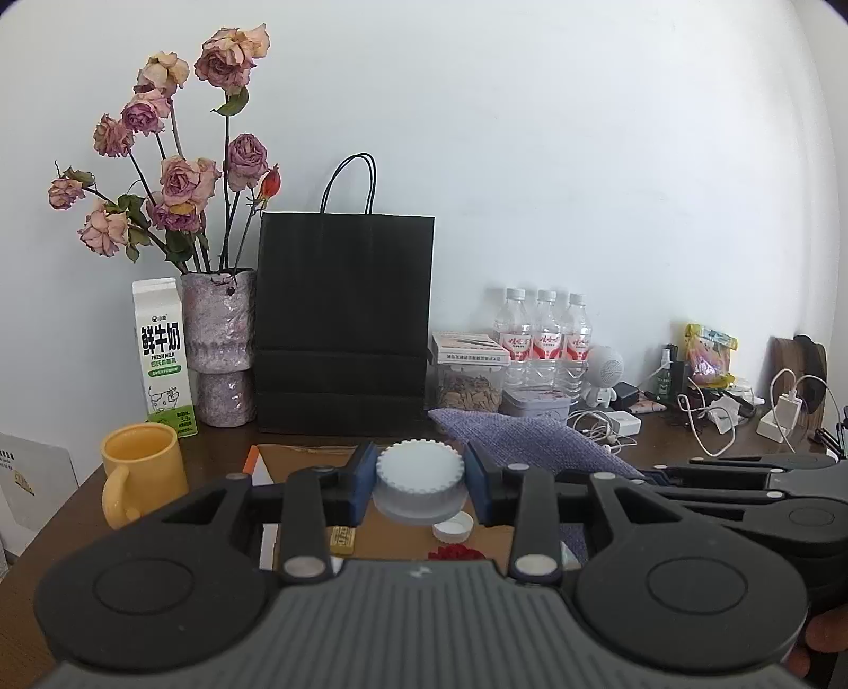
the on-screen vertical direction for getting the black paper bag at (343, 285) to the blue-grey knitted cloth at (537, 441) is down
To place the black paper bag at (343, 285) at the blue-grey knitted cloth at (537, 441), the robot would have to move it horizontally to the right in the image.
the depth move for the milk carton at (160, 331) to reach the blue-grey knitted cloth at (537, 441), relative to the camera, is closer
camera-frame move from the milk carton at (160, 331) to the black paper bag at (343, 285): 9.8 inches right, 2.6 inches up and 3.4 inches forward
